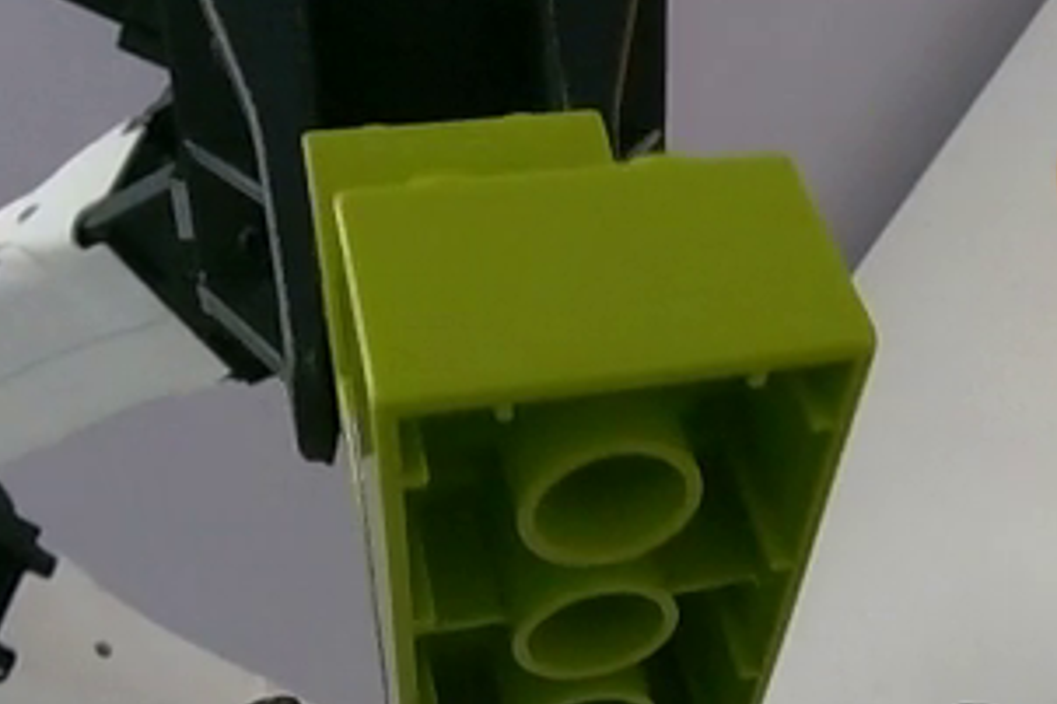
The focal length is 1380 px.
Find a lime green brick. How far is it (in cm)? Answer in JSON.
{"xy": [600, 355], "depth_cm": 8.1}
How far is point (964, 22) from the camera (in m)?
0.796
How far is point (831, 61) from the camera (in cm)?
79.0
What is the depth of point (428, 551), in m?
0.097
